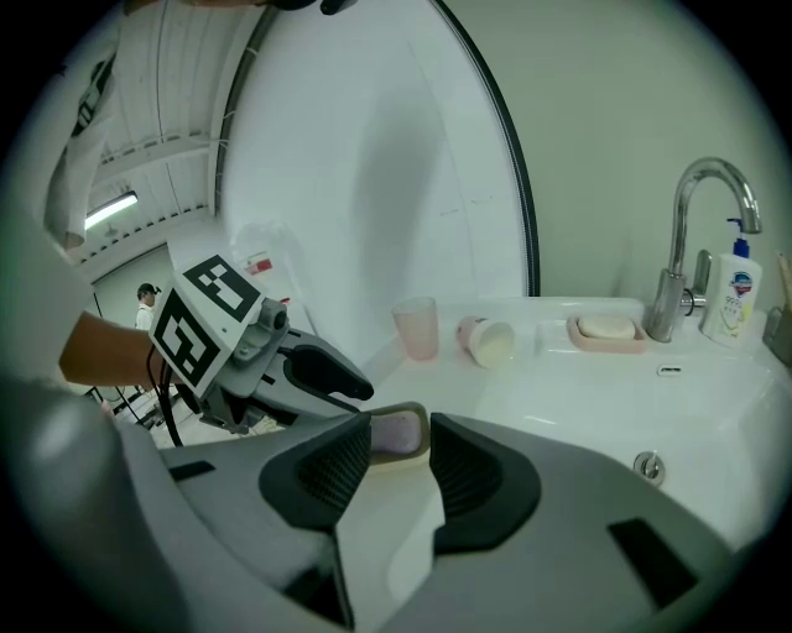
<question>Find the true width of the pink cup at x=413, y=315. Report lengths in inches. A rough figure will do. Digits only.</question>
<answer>3</answer>
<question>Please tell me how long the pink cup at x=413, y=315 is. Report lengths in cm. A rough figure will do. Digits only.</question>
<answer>11</answer>
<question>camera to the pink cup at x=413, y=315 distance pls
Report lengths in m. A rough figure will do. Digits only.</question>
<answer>0.29</answer>
